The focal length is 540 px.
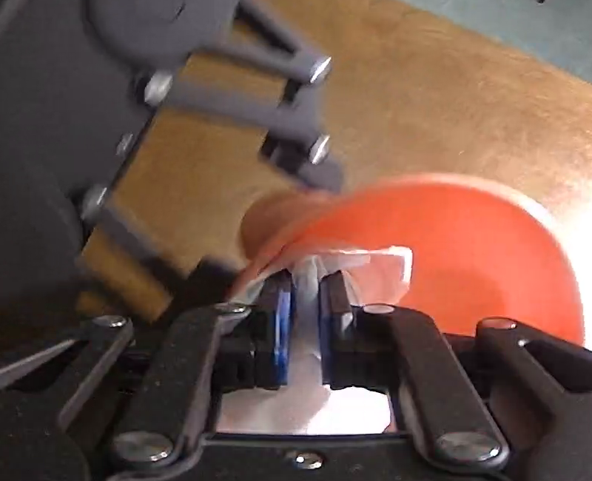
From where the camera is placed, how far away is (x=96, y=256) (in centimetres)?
26.7

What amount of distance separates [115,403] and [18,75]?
0.09m

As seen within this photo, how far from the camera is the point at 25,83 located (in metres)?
0.12

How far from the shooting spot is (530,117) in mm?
405

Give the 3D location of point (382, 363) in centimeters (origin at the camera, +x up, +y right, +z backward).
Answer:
(-2.3, 1.5, -9.9)

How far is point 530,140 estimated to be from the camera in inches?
15.42

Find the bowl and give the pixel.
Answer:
[475,249]

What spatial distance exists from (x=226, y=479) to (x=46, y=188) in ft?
0.36

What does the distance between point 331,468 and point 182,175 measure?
0.26m

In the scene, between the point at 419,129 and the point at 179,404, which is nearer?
the point at 179,404

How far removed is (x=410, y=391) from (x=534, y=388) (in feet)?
0.06

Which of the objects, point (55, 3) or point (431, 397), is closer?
point (431, 397)

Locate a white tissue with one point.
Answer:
(365, 261)

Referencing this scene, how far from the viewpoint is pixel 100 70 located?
137mm

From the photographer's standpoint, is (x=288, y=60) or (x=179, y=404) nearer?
(x=179, y=404)

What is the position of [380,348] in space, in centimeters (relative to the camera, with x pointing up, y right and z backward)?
(-2.0, 1.5, -9.9)

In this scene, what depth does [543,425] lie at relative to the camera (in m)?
0.06

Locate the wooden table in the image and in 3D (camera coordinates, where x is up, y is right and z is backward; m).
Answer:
(453, 73), at (0.126, 0.121, -0.400)

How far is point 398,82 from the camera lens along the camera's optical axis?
37.9cm

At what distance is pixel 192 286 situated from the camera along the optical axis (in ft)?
0.54
